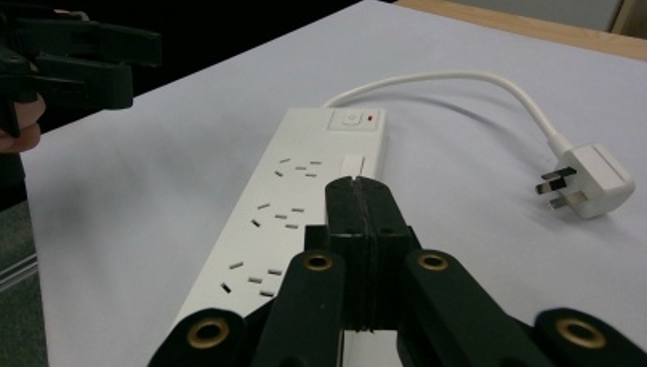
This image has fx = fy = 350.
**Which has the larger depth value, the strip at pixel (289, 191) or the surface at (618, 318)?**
The strip at pixel (289, 191).

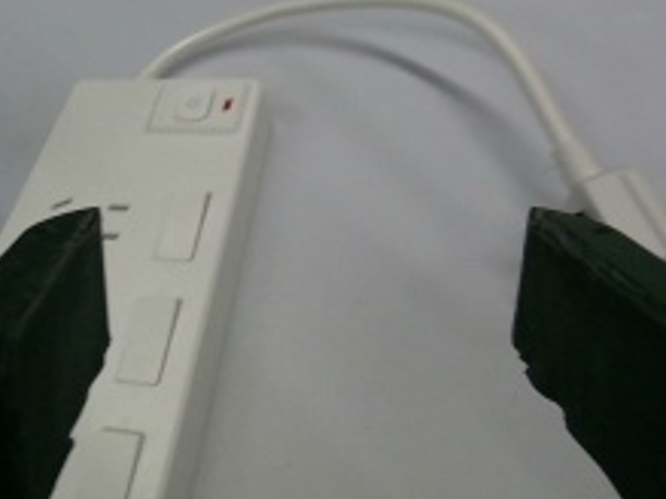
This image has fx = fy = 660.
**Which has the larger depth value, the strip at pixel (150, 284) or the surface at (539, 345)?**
The strip at pixel (150, 284).

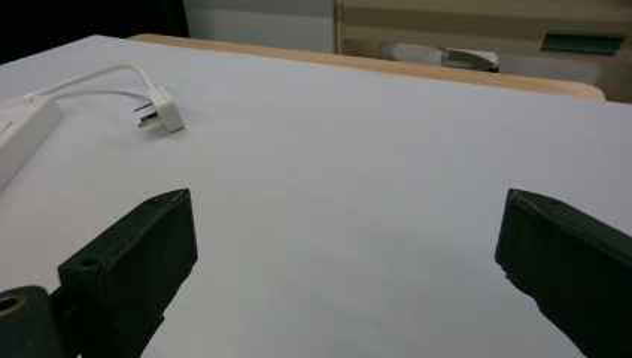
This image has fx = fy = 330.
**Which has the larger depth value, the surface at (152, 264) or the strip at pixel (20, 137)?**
The strip at pixel (20, 137).

